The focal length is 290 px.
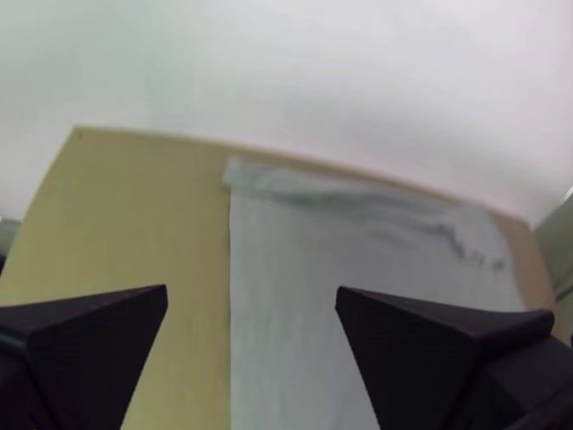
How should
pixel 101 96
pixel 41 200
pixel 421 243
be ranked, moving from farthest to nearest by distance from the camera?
1. pixel 421 243
2. pixel 101 96
3. pixel 41 200

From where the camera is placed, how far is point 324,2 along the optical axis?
31.6 cm

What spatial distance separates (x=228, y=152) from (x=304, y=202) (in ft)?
0.478

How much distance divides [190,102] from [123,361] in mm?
439

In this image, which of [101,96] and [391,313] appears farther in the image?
[101,96]

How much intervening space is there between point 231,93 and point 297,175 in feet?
0.554

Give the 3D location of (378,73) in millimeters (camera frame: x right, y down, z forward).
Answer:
(151, -222, 408)

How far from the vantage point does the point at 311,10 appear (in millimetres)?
326

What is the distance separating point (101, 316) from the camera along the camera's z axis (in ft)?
0.187

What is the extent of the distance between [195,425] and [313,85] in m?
0.476

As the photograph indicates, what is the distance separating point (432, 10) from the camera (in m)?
0.315

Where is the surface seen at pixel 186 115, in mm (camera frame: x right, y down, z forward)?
(-162, -166, 444)

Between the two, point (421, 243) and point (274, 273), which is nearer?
point (274, 273)

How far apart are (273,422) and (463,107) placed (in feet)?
1.911

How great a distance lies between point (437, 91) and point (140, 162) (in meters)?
0.505

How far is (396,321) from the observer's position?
0.233ft

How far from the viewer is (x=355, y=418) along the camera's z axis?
0.904 feet

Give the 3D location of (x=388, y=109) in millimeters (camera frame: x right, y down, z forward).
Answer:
(179, -181, 464)

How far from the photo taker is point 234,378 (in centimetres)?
26.9

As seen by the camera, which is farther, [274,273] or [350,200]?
[350,200]

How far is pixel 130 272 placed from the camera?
29.9 centimetres

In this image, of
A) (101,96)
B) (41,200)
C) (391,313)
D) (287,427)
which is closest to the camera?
(391,313)

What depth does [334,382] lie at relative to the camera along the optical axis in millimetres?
297
